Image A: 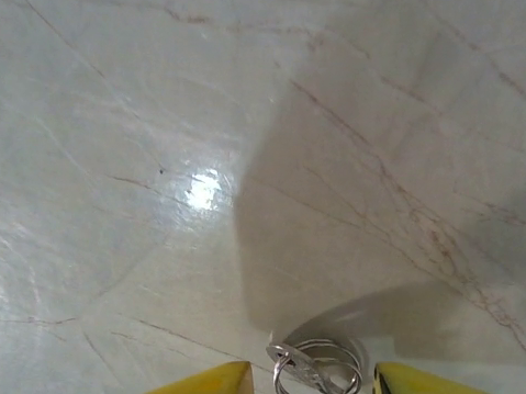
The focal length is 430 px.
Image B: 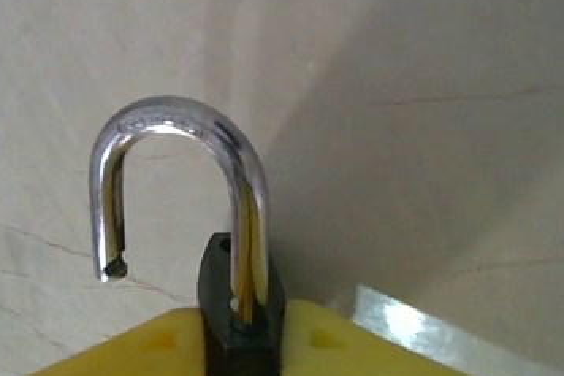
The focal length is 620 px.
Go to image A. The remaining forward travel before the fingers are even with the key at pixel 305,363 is 10 mm.
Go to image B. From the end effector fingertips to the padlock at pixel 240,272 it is 18 mm.
